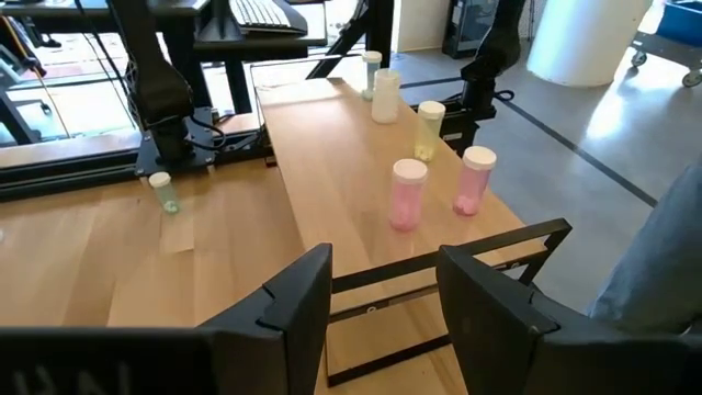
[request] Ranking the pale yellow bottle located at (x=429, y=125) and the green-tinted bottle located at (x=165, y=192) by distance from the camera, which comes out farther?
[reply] The green-tinted bottle.
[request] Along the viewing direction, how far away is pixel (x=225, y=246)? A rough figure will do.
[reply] Approx. 49 centimetres.
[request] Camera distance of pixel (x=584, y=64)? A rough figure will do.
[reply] Approx. 291 centimetres.
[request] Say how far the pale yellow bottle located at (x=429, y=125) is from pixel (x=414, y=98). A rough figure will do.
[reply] Approx. 260 centimetres.
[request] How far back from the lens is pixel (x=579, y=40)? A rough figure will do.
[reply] Approx. 282 centimetres.
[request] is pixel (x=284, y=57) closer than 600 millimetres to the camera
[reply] No.
